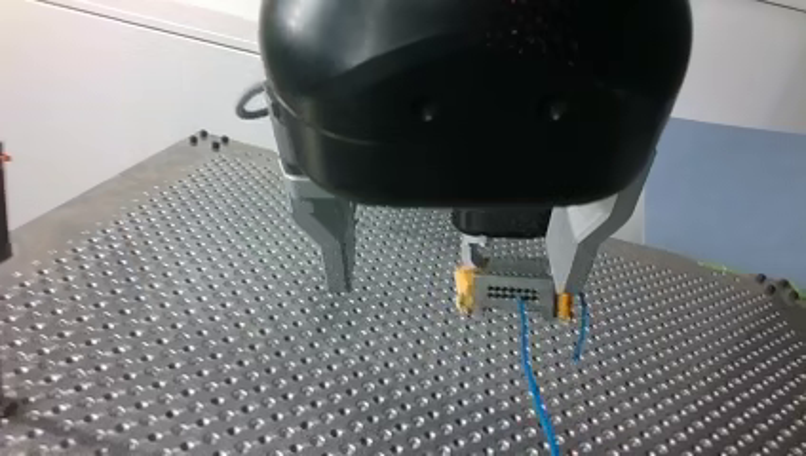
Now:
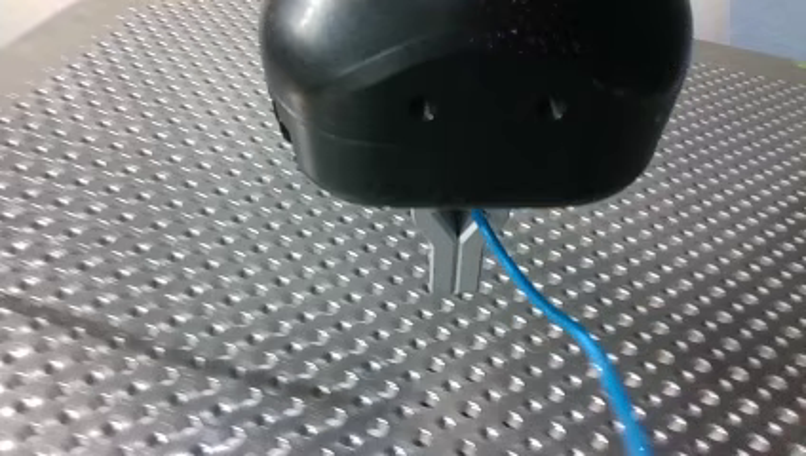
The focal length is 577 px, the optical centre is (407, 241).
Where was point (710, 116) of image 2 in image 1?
[627, 300]
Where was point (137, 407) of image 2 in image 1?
out of view
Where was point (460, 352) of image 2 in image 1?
out of view
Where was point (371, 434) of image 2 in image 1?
out of view
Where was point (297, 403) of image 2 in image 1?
out of view
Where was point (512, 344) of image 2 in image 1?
out of view
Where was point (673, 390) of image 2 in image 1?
out of view
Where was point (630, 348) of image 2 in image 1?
out of view
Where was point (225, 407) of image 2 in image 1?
out of view
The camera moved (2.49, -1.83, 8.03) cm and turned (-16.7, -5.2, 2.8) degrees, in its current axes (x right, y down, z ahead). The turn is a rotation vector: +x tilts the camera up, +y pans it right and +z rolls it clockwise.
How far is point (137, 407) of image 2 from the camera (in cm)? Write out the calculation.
Same point in image 1: out of view, so can't triangulate
Depth ≈ 25.6 cm
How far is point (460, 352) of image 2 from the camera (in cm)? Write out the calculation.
Same point in image 1: out of view, so can't triangulate
Depth ≈ 30.1 cm
